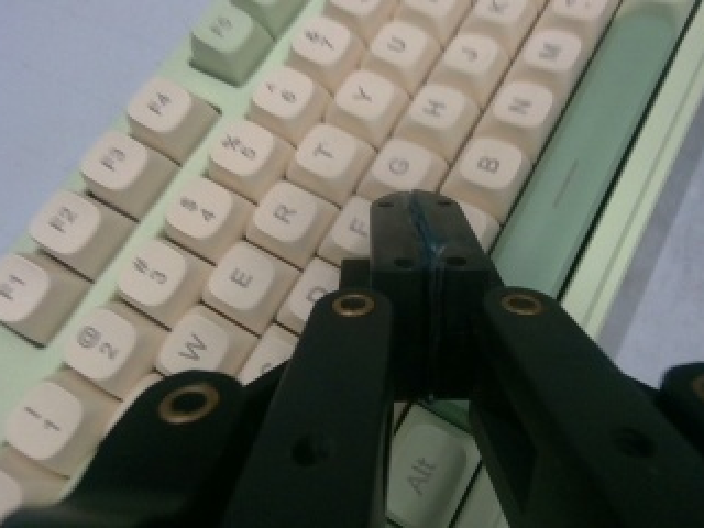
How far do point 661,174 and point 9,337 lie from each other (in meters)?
0.17

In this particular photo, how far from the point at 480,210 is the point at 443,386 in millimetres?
44

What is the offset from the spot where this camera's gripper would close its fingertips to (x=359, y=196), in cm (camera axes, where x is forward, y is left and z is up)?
(1.1, 1.0, 1.2)

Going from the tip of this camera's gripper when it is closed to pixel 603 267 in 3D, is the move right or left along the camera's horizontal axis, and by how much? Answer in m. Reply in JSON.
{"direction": "right", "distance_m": 0.046}

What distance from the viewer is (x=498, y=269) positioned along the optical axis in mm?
104

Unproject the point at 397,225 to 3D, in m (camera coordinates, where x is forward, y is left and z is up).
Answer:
(0.093, -0.009, 0.008)

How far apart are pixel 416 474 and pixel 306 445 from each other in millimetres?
47

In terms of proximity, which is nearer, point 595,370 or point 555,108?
point 595,370

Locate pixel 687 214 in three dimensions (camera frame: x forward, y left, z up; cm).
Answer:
(12.7, -9.4, 1.4)

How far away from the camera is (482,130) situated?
11.9cm

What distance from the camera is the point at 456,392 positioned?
0.282ft

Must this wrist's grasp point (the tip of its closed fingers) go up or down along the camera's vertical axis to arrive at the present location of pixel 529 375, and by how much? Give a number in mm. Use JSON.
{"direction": "down", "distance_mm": 19}

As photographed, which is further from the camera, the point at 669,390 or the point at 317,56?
the point at 317,56

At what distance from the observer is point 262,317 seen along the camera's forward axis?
0.11 m

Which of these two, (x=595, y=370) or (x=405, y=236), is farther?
(x=405, y=236)

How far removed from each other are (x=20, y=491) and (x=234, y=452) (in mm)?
73

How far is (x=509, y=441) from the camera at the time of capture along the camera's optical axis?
0.07 m

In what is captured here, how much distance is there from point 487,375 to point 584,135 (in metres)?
0.07

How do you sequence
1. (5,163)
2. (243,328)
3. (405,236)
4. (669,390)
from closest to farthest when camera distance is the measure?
(669,390) → (405,236) → (243,328) → (5,163)

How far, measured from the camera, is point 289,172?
0.404 ft

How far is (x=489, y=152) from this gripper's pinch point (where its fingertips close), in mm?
31

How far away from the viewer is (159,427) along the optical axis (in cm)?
6.0

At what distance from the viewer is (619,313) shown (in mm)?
122

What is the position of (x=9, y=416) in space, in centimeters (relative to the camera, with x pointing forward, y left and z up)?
(10.7, 7.3, -3.3)

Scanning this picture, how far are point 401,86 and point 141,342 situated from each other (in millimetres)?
91

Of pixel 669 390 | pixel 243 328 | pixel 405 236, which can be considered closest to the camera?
pixel 669 390

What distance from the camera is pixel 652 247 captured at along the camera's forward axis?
4.95 inches
